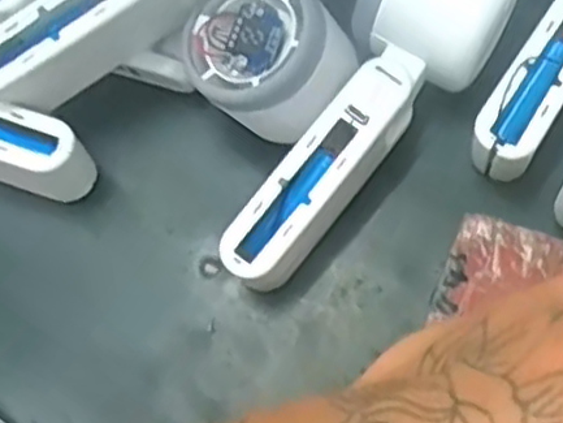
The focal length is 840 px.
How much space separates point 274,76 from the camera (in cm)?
31.7

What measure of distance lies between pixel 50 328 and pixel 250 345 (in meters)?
0.086

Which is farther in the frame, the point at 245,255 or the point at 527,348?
the point at 245,255

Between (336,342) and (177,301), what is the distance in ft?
0.223

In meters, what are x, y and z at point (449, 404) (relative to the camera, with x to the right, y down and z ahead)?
(0.049, 0.057, 0.245)

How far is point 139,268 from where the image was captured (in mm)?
365

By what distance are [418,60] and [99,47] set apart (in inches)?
4.95

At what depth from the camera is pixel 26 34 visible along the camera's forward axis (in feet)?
1.083

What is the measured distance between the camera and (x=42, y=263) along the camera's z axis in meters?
0.372

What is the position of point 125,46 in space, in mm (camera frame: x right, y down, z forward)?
(-62, -67, 347)

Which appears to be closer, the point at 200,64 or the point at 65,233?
the point at 200,64

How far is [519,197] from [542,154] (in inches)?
0.86

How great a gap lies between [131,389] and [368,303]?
0.100m

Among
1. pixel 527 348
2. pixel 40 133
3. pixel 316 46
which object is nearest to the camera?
pixel 527 348

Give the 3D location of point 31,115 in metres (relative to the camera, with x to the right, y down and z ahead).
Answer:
(-0.097, -0.038, 0.345)

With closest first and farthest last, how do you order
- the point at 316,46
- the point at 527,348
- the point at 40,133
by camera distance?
the point at 527,348 < the point at 316,46 < the point at 40,133

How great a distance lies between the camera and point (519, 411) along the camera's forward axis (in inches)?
9.10

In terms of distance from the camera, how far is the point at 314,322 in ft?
1.134

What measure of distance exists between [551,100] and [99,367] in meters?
0.212

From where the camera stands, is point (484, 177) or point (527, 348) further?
point (484, 177)

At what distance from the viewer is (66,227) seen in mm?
373

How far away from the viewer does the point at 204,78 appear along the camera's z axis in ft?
1.073

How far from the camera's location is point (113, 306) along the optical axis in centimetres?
36.2
